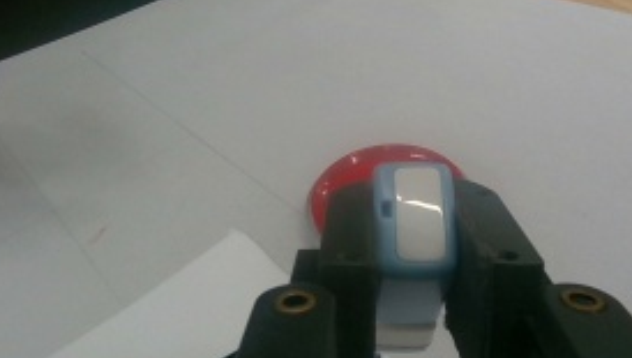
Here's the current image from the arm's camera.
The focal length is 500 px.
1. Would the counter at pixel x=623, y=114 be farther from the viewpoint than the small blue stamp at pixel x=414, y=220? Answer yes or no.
yes
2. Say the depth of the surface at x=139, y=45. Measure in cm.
I'd say 45.4 cm.
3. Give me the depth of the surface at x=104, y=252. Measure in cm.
Somewhere near 26.7 cm.
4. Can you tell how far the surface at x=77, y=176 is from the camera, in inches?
About 12.7 in.
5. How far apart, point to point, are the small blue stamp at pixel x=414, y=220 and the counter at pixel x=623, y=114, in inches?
roughly 10.0 in
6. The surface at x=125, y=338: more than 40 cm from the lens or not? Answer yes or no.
no
